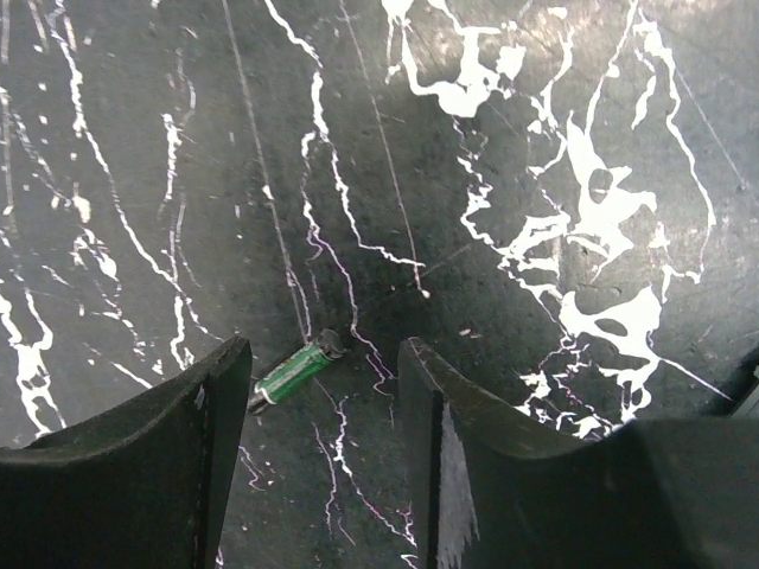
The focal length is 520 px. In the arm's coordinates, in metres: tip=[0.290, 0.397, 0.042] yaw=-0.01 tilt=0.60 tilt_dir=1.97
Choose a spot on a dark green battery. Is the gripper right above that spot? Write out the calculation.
Dark green battery: at (320, 352)
Where the gripper would land: (343, 319)
Gap right in the image: about -0.007 m
Gap up in the image: about -0.011 m
Image right, in the arm's axes = (cos(yaw), sin(yaw)) = (cos(-0.01), sin(-0.01)) = (1.000, -0.010)
Image up, in the arm's axes = (-sin(yaw), cos(yaw)) = (0.010, 1.000)
Move = gap right * image right + gap up * image up = -0.007 * (1.000, -0.010) + (-0.011) * (0.010, 1.000) = (-0.007, -0.011) m
Goal = tip + move = (0.290, 0.397) + (-0.007, -0.011) = (0.283, 0.386) m
Length of the move = sqrt((-0.007)^2 + (-0.011)^2) = 0.013 m
Lined up (within 0.02 m)? 0.013 < 0.02, so yes
